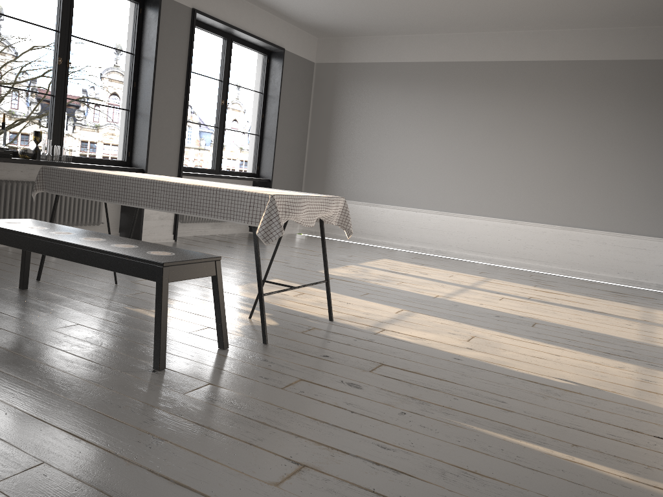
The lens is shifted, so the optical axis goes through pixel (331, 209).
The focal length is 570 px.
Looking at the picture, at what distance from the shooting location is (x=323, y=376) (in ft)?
8.50

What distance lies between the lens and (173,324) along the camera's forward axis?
125 inches

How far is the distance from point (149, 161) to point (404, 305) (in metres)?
3.31

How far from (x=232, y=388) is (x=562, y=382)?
5.38ft

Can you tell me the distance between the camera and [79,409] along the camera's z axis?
2.01m

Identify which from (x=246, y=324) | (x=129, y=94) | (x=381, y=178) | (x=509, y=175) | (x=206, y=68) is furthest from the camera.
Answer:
(x=206, y=68)

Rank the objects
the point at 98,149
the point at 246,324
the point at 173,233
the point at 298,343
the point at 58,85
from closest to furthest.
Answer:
1. the point at 298,343
2. the point at 246,324
3. the point at 58,85
4. the point at 173,233
5. the point at 98,149

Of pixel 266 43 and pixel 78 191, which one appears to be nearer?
pixel 78 191

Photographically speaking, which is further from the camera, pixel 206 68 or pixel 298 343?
pixel 206 68

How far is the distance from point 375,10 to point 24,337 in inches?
223

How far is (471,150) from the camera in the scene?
24.9 feet

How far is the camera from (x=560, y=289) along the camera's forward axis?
586 centimetres

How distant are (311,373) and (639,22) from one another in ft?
19.6

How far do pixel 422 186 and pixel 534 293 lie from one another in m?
2.79

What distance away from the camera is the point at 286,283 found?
15.5 ft

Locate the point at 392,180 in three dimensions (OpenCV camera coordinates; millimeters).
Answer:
(869, -405, 8132)

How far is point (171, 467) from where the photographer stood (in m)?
1.69

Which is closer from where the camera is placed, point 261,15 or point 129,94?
point 129,94

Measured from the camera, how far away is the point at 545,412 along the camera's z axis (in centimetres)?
242

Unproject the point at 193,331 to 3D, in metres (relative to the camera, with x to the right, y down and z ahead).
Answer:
(-0.75, 0.66, 3.10)

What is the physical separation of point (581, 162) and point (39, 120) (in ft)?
126

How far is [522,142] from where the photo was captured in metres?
7.27

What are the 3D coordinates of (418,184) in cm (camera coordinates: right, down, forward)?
(121, -35, 795)
